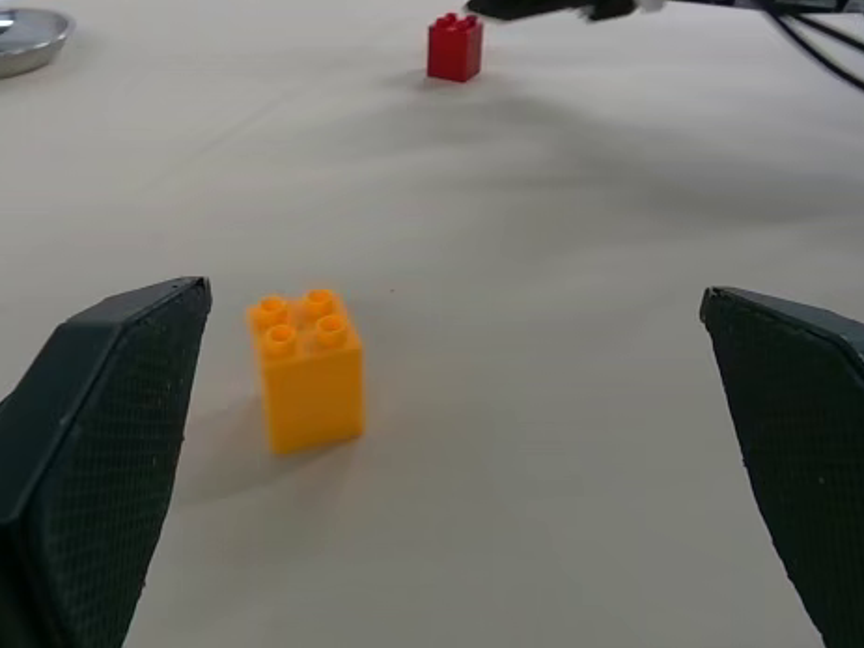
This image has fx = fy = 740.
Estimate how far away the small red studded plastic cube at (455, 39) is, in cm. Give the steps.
True size ≈ 4.5 cm
Opposite edges: (452, 81), (458, 16)
Apparent size = √((458 - 452)² + (81 - 16)²) = 65 px
Distance = focal length × true size / apparent size = 740 × 4.5 / 65 = 51.2 cm
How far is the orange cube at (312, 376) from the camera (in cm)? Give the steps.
True size ≈ 4.7 cm
Opposite edges: (299, 300), (324, 443)
Apparent size = √((324 - 299)² + (443 - 300)²) = 145 px
Distance = focal length × true size / apparent size = 740 × 4.7 / 145 = 24.0 cm
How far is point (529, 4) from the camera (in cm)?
48.1
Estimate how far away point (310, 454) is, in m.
0.239
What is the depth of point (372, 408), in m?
0.255
